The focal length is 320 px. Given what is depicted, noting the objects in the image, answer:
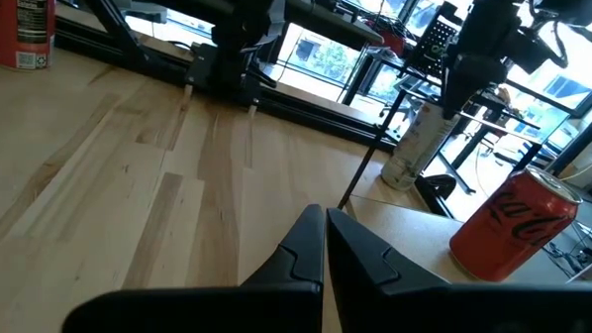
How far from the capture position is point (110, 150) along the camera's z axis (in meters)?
0.35

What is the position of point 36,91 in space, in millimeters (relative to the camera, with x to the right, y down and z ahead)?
(-306, -88, 378)

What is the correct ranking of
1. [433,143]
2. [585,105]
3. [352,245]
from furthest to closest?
[585,105] > [433,143] > [352,245]

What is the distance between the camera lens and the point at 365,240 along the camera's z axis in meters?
0.08

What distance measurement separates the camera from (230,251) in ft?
1.00

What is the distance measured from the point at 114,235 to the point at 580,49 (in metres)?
5.08

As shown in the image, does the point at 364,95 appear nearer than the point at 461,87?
No

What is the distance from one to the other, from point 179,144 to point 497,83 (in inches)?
15.68

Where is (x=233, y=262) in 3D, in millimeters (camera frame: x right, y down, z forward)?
(-58, 88, 298)

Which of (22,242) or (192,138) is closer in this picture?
(22,242)

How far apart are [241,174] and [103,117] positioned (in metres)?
0.18

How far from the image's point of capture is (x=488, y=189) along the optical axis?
3139mm

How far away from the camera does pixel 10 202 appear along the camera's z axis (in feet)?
0.85

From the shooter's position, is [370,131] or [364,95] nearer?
[370,131]

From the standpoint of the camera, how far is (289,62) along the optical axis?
3527mm

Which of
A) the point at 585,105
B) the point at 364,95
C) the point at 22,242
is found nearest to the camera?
the point at 22,242

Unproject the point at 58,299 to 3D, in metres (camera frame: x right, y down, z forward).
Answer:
(-0.161, 0.090, 0.218)

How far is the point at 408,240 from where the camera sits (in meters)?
0.35

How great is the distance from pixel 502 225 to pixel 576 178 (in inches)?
200.92

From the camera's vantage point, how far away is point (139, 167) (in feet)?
1.13

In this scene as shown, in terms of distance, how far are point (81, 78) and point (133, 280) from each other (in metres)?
0.33

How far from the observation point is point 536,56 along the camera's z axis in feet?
1.32

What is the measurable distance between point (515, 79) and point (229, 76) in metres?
4.60
